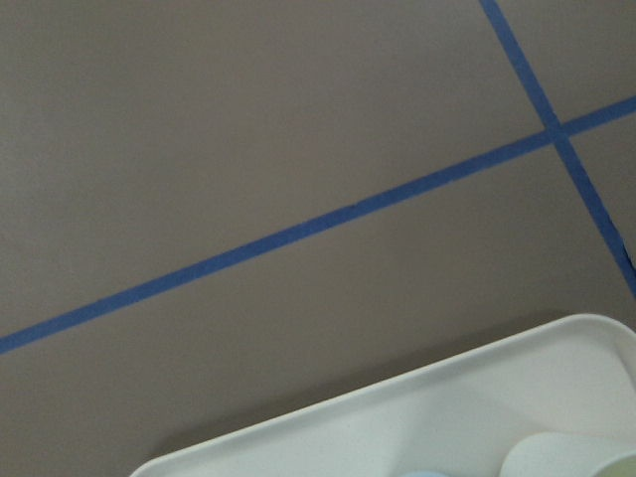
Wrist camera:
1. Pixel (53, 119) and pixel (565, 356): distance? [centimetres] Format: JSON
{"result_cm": 35.6}
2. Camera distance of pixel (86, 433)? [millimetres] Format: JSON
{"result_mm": 274}
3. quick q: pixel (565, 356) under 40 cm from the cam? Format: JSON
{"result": true}
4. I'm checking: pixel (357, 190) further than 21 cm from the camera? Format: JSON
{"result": true}
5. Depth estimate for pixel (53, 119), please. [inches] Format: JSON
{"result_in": 12.3}
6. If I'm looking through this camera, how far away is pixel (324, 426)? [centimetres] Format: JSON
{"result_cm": 26.3}
